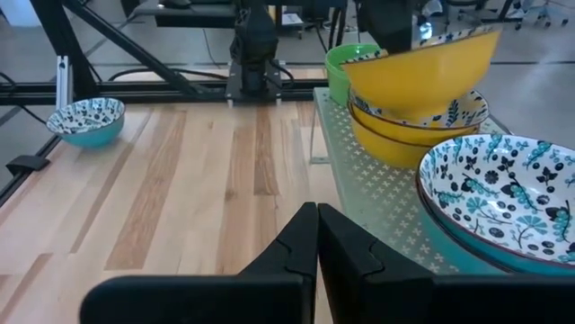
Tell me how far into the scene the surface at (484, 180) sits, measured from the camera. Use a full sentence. Along the camera's viewing axis, the surface at (484, 180) is 0.23 metres out.
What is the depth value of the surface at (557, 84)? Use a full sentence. From the look of it, the surface at (557, 84) is 2.60 metres from the camera.
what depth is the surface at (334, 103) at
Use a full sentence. The camera's distance to the surface at (334, 103) comes out to 0.39 metres.
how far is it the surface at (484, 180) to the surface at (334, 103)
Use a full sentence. A string stretched from the surface at (484, 180) to the surface at (334, 103) would measure 0.21 metres.
